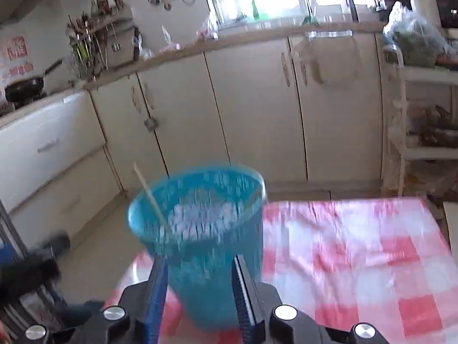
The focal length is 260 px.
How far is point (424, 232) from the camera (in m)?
0.295
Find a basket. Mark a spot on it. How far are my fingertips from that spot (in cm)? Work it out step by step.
Where the fingertips would meet: pixel (202, 272), depth ≈ 12.9 cm
Basket: pixel (200, 238), depth ≈ 19.9 cm
Ahead = object depth - fingertip depth = 19.9 - 12.9 = 7.0 cm
Right of the fingertips ≈ -0.1 cm
Down from the fingertips ≈ -0.7 cm
Total distance = sqrt(ahead^2 + right^2 + down^2) = sqrt(7.0^2 + (-0.1)^2 + (-0.7)^2) = 7.0 cm
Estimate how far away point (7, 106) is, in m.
1.295
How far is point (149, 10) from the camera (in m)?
1.422
